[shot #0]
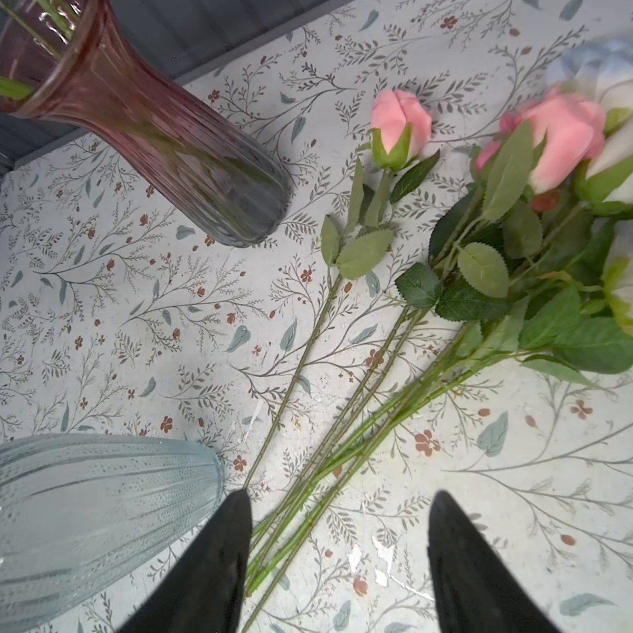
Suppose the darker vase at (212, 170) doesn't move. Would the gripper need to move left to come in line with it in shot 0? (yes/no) Yes.
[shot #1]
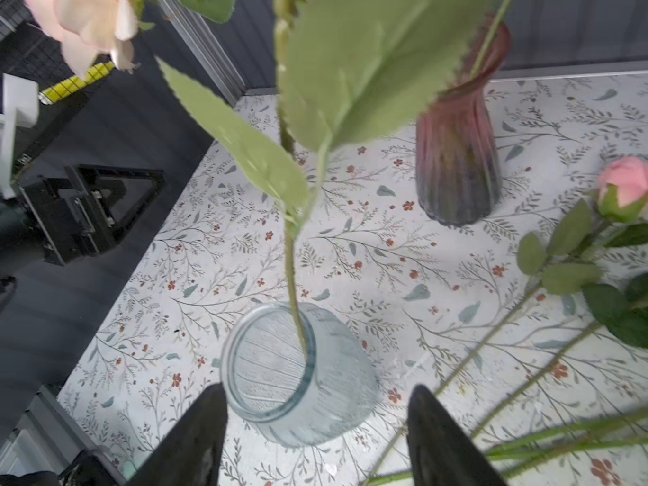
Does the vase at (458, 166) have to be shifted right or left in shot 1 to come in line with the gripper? Left.
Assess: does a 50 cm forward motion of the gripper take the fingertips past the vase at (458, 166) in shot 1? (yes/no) Yes.
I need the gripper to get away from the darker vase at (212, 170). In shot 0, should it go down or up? Down.
